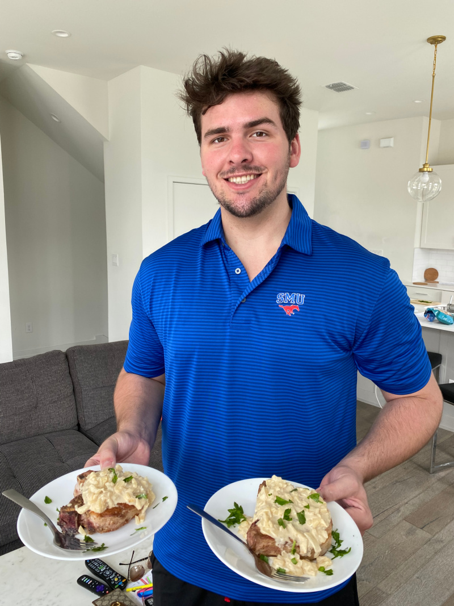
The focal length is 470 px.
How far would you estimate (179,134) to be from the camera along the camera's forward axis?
15.0 ft

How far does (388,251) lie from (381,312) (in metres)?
5.78

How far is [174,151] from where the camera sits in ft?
15.0

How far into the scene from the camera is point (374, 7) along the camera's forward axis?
3.06 metres

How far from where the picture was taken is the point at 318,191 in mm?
7191

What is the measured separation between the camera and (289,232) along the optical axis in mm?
1130

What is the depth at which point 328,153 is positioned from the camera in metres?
7.04

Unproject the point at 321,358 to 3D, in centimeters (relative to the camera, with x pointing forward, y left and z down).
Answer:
(103, -21, 12)

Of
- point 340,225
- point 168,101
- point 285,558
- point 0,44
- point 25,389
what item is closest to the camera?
point 285,558

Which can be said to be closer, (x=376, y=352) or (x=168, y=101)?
(x=376, y=352)

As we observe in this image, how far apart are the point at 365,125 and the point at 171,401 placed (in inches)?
249

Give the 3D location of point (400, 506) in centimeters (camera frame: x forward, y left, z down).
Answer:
(289, -108, 126)

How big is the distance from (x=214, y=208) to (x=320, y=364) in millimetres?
4195

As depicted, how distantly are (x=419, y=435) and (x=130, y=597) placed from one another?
43.0 inches

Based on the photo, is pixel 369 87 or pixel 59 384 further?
pixel 369 87

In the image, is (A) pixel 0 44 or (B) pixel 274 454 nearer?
(B) pixel 274 454

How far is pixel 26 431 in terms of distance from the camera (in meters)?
2.82

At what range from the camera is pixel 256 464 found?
1.07 meters

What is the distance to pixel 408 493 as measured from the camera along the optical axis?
3031 millimetres

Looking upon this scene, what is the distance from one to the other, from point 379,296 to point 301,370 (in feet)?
0.78

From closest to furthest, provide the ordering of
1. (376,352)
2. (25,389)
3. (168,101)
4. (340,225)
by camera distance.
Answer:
1. (376,352)
2. (25,389)
3. (168,101)
4. (340,225)

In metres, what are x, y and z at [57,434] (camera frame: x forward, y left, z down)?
(2.89, 1.05, 0.81)

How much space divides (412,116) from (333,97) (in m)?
1.42
